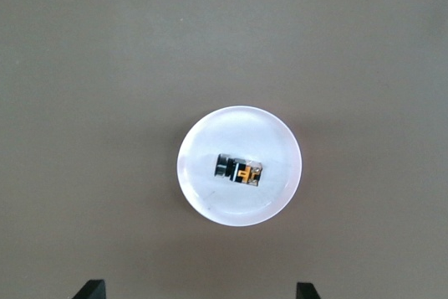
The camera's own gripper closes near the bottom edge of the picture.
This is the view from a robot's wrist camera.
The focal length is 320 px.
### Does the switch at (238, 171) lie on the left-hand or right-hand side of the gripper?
Right

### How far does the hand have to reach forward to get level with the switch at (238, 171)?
0.306 m

